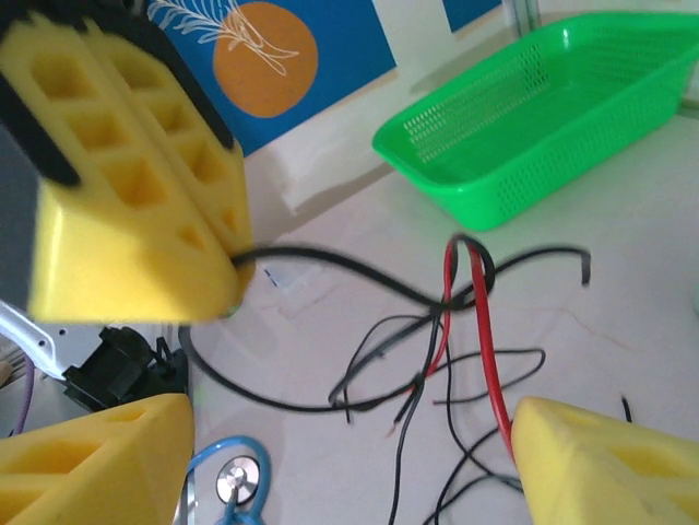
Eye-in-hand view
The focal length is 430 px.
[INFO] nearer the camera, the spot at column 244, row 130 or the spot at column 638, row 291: The spot at column 638, row 291
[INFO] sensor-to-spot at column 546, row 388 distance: 0.36 m
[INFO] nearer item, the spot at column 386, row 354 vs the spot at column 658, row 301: The spot at column 658, row 301
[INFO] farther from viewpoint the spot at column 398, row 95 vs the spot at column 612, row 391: The spot at column 398, row 95
